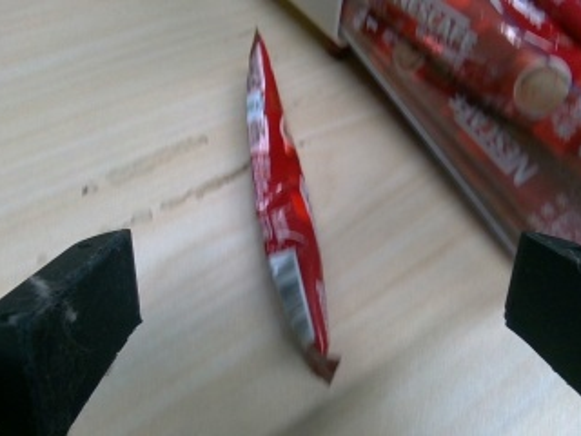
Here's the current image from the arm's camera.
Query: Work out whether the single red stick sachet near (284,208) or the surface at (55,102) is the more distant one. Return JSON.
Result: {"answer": "surface at (55,102)"}
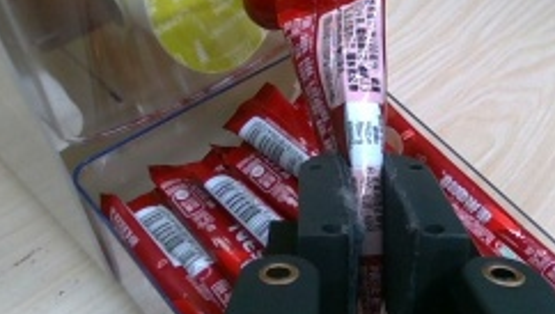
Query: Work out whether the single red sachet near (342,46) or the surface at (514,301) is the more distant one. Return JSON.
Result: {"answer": "single red sachet near (342,46)"}
